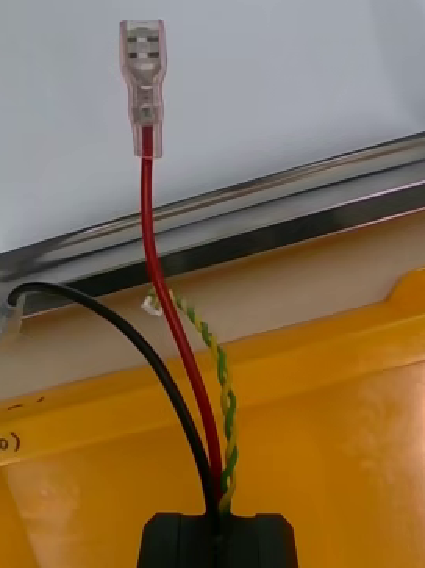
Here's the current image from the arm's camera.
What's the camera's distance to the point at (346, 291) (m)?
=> 0.27m
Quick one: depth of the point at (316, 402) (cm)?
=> 28cm
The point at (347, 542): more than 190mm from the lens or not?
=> yes
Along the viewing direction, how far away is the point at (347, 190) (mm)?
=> 232mm
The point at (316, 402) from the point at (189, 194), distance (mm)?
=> 109mm
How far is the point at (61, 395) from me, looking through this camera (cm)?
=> 27cm
